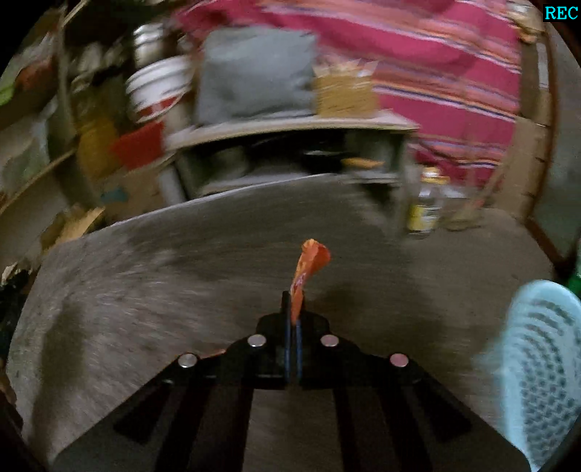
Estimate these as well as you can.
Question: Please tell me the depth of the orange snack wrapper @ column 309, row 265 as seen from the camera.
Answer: 0.128 m

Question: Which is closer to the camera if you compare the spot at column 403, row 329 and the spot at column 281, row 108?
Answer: the spot at column 403, row 329

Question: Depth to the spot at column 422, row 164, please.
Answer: 0.991 m

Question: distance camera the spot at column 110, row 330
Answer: 0.178 m

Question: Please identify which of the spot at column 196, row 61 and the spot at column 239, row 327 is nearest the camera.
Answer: the spot at column 239, row 327

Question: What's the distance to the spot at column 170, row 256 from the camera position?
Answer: 0.267 m

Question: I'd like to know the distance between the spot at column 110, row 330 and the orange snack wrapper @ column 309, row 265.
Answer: 0.242 m

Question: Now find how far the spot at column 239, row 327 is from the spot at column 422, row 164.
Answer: 1.191 m

